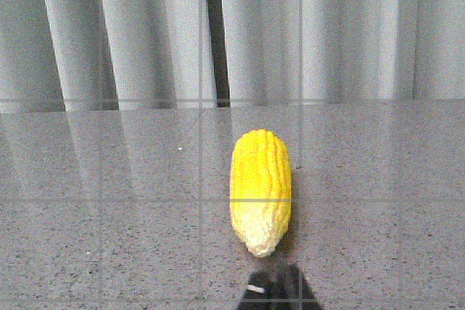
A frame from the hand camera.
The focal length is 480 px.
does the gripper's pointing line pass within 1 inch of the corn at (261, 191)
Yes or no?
no
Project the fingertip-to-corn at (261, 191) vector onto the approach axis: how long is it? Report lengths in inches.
8.1
